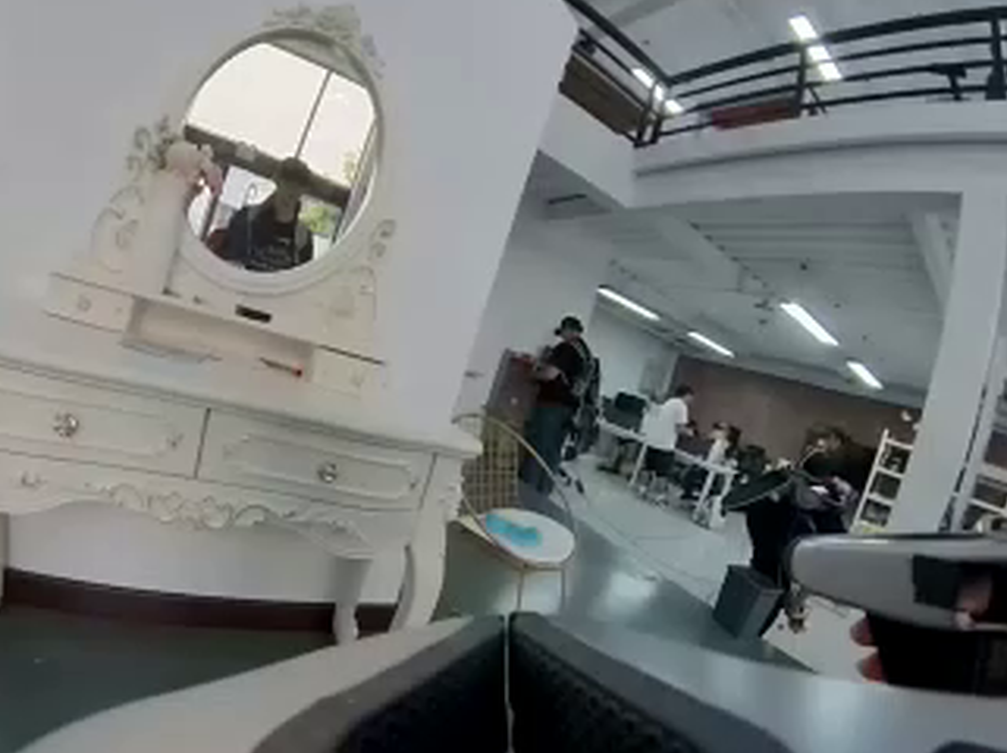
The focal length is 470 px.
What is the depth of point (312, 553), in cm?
118.8
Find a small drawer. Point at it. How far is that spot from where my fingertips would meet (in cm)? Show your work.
Where the fingertips would meet: pixel (538, 618), depth: about 11.0 cm
Small drawer: pixel (271, 456), depth: about 70.2 cm
Forward = object depth - fingertip depth = 70.2 - 11.0 = 59.2 cm
Right of the fingertips: about -37.9 cm
Down from the fingertips: about 3.5 cm
Straight-line distance = sqrt(forward^2 + right^2 + down^2) = sqrt(59.2^2 + (-37.9)^2 + 3.5^2) = 70.4 cm
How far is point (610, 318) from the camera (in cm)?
546.9
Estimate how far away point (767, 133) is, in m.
2.51
